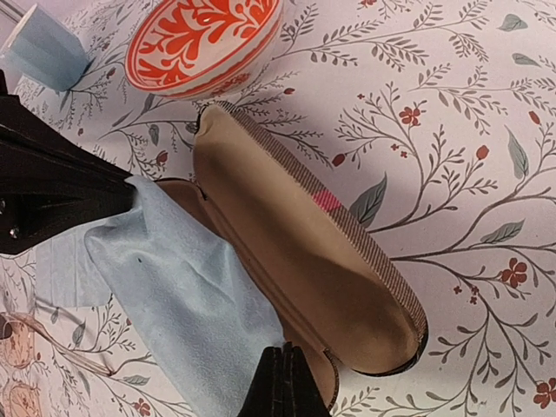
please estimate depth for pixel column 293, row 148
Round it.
Its depth is about 7 in.
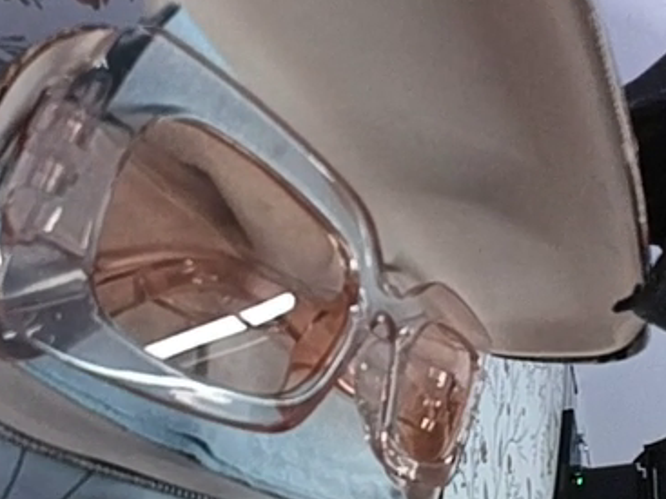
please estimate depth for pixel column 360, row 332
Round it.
Its depth is about 4 in.
